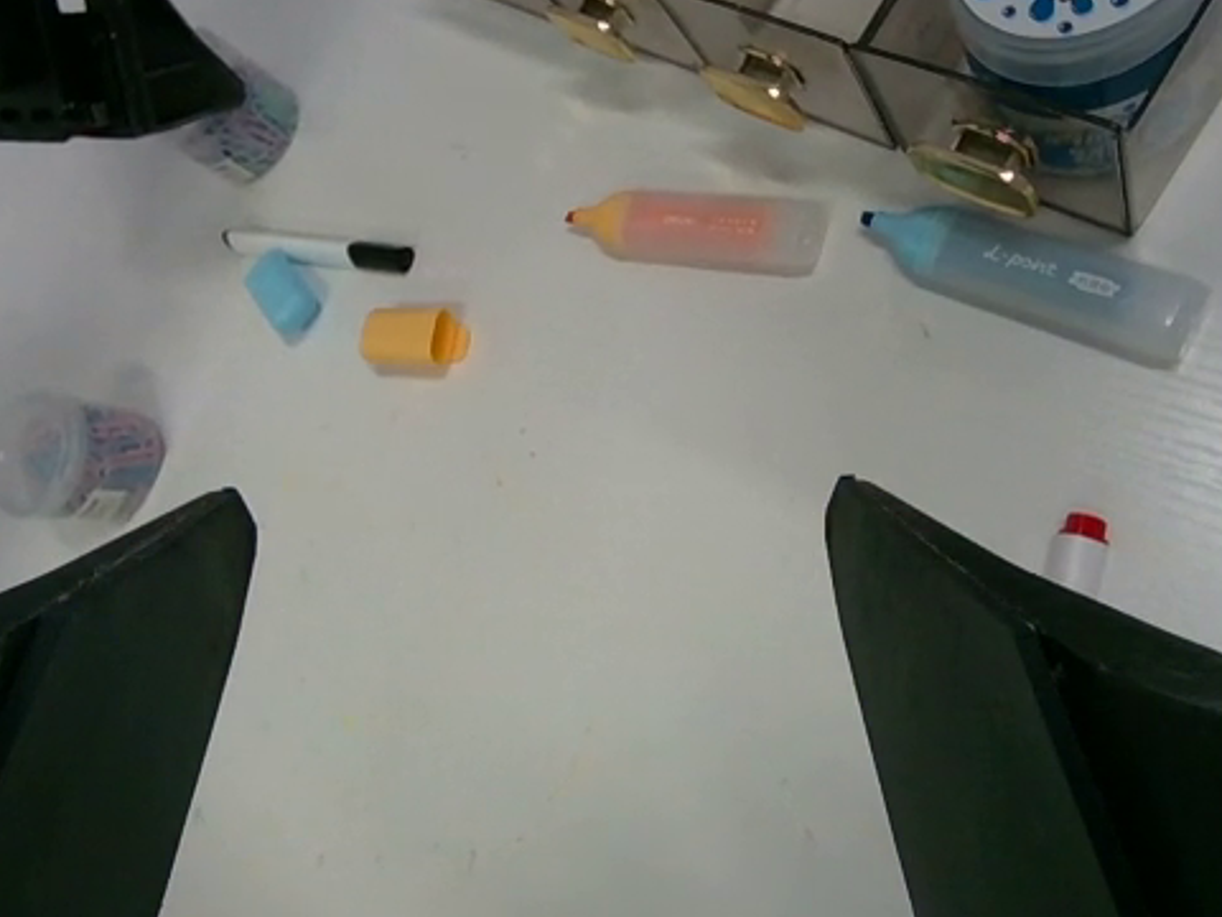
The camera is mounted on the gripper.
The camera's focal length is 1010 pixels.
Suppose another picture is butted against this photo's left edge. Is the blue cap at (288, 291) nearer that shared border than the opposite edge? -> Yes.
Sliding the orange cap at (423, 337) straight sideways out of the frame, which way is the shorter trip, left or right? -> Left.
